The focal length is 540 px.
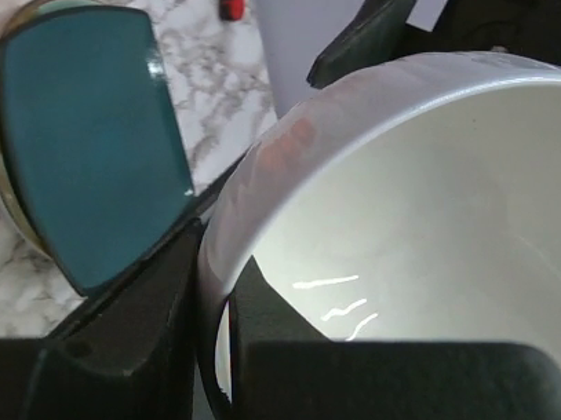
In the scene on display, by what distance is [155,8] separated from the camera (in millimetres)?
505

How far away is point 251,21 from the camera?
725 mm

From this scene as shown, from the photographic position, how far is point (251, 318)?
8.9cm

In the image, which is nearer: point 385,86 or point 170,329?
point 170,329

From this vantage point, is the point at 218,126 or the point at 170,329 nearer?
the point at 170,329

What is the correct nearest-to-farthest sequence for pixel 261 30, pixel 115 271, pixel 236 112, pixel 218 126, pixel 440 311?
1. pixel 440 311
2. pixel 115 271
3. pixel 218 126
4. pixel 236 112
5. pixel 261 30

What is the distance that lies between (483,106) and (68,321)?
1.122 ft

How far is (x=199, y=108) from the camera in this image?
1.905 feet

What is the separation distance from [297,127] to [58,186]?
261mm

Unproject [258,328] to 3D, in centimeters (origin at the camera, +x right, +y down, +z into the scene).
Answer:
(-0.4, 1.8, 8.5)

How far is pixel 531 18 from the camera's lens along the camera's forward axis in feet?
0.872

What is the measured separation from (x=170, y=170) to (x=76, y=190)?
114mm

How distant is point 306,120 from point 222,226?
2.8cm

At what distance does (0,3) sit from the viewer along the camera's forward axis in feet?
1.093

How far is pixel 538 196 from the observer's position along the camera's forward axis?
16.0cm

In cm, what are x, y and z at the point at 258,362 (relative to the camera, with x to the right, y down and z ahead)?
(-0.1, 1.0, 3.5)

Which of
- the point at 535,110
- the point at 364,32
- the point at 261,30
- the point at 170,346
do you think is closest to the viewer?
the point at 170,346

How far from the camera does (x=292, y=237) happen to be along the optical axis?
15.9 centimetres

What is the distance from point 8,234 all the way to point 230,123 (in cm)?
35.8

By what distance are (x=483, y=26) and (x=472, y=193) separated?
0.162 m

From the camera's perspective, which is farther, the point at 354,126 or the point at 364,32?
the point at 364,32

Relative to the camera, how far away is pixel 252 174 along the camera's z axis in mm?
113

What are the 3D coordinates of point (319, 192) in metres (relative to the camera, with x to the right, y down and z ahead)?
(0.011, -0.005, 0.156)
